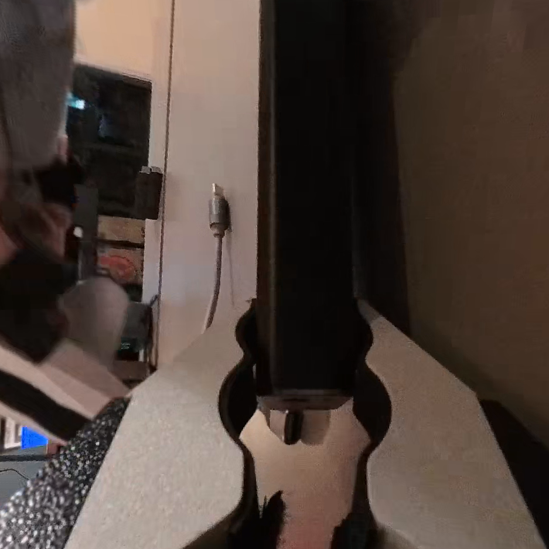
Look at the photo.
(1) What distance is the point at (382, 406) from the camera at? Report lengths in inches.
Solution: 4 in
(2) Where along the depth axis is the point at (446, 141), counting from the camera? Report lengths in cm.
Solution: 13 cm
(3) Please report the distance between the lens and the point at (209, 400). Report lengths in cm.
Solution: 9 cm
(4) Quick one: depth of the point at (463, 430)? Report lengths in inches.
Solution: 3 in
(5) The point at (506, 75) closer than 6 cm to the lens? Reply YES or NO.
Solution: NO
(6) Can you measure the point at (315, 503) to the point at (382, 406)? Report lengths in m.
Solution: 0.09 m
